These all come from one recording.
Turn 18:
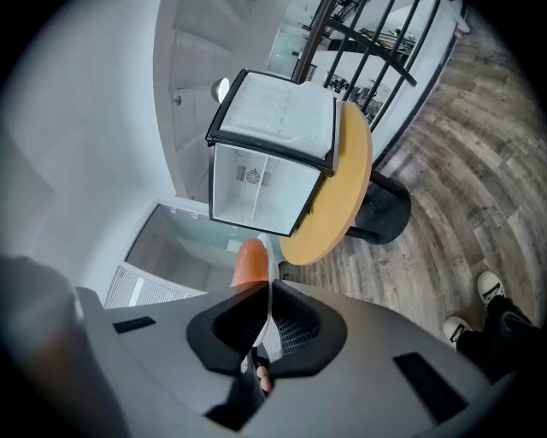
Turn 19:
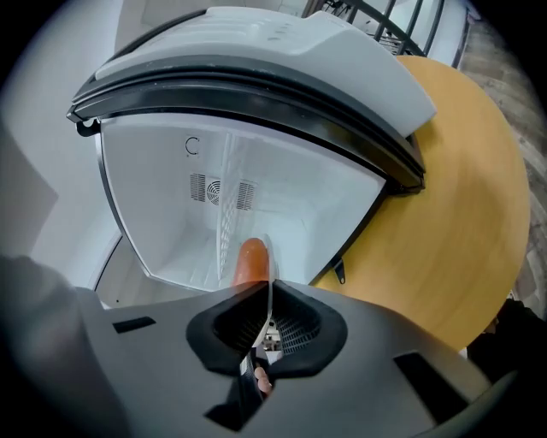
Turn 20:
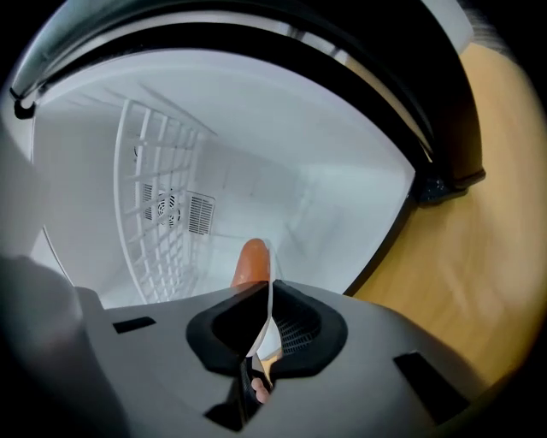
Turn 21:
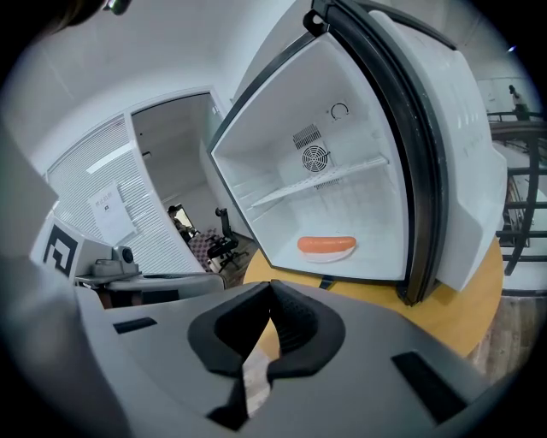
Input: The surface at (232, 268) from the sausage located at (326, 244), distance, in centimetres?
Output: About 223.8 cm.
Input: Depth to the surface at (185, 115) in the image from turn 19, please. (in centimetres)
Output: About 9.2 cm.
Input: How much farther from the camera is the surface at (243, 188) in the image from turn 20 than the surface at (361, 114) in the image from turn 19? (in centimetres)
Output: 18.9 cm.
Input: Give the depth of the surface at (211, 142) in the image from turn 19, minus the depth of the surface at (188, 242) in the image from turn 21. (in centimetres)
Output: -199.2 cm.
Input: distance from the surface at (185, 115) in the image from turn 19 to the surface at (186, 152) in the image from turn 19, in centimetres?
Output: About 26.2 cm.
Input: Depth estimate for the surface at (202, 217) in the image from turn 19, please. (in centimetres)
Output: About 41.6 cm.
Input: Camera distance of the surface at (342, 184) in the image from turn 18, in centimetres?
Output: About 40.7 cm.
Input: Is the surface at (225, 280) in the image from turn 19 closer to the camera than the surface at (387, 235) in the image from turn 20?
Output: No.
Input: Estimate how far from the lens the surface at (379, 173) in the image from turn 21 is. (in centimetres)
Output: About 28.6 cm.
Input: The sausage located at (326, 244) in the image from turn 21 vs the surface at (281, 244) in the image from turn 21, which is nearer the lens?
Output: The sausage located at (326, 244) in the image from turn 21.
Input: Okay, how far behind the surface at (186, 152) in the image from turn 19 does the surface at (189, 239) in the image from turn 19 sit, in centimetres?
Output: About 10.7 cm.
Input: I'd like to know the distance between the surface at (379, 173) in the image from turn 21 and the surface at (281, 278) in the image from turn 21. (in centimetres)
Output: About 44.5 cm.
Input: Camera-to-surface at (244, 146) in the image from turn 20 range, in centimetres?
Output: About 21.6 cm.
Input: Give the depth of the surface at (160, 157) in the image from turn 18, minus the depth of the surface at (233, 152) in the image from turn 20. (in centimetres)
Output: 90.8 cm.
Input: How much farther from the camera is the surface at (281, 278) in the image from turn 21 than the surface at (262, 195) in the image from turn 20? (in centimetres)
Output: 15.2 cm.
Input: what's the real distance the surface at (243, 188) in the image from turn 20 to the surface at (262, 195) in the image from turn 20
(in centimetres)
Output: About 4.3 cm.
